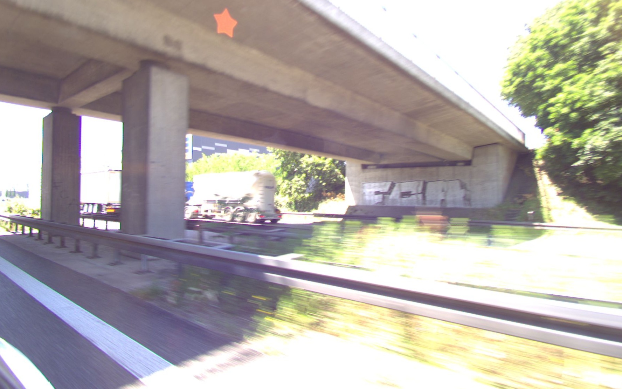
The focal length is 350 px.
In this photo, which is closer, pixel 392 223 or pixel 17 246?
pixel 392 223

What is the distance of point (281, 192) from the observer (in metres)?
23.2

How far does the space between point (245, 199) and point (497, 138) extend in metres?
23.7

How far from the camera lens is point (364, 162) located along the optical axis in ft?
102

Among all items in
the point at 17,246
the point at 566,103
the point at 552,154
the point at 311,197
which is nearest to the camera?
the point at 17,246

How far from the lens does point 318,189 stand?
36.8m

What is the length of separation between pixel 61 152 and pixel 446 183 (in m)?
25.4

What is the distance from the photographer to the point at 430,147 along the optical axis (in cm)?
2152

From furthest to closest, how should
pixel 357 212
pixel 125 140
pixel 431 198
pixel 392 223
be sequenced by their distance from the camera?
pixel 357 212
pixel 431 198
pixel 125 140
pixel 392 223

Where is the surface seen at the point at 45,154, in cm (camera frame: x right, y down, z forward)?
(-1051, -155, 1350)

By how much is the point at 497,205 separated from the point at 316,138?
46.2 ft

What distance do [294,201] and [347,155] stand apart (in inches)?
275

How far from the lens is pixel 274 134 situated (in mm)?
21932

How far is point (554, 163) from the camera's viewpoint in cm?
2488

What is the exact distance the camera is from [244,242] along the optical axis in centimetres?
1238

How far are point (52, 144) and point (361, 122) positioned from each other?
12217mm

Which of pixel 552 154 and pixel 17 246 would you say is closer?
pixel 17 246

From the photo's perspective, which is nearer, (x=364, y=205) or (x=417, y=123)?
(x=417, y=123)

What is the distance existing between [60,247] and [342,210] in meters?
24.7

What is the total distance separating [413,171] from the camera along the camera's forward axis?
98.6 feet

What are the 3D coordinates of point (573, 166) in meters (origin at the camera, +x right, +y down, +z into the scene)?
(17.17, -1.77, 23.41)

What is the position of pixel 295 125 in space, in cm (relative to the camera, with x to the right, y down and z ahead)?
(-93, -396, 2066)

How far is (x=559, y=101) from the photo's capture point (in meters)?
22.7
